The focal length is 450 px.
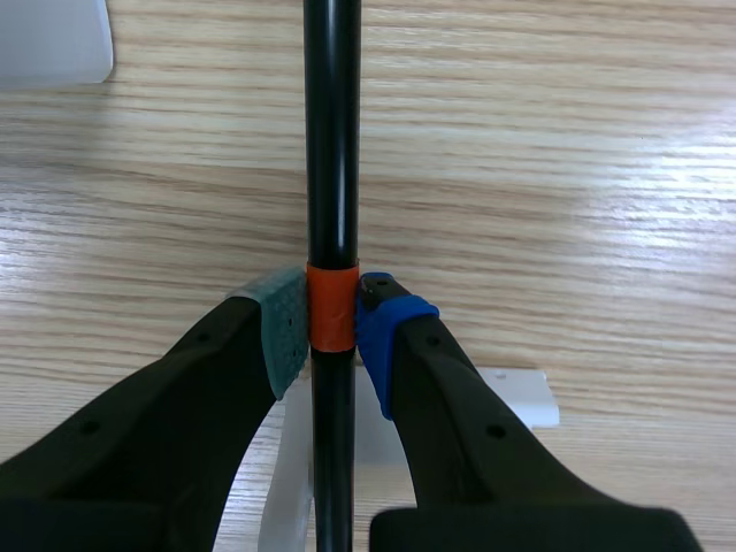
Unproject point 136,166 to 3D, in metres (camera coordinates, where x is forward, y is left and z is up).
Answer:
(0.129, 0.069, 0.031)

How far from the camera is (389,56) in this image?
0.116 m

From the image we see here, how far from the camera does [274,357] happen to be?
3.93 inches

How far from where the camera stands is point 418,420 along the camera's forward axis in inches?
3.21

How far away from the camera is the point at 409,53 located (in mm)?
115

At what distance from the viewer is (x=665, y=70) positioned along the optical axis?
11.6 cm

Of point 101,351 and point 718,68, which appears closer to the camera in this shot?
point 718,68

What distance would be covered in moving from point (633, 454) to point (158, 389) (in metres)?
0.184

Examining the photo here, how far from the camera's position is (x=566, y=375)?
0.160 metres

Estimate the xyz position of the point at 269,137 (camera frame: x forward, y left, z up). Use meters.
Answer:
(0.125, 0.029, 0.038)

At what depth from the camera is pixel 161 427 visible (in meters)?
0.063

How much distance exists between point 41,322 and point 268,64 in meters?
0.118

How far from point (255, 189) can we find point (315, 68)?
0.163 ft

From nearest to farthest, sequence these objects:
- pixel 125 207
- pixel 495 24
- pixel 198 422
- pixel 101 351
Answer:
1. pixel 198 422
2. pixel 495 24
3. pixel 125 207
4. pixel 101 351

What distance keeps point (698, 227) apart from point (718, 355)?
53mm

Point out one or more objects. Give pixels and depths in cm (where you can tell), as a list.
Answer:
- black charging rod (330, 150): 9.4 cm
- white stand (516, 399)

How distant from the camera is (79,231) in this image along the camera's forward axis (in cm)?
13.8

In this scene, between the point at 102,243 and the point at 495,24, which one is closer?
the point at 495,24
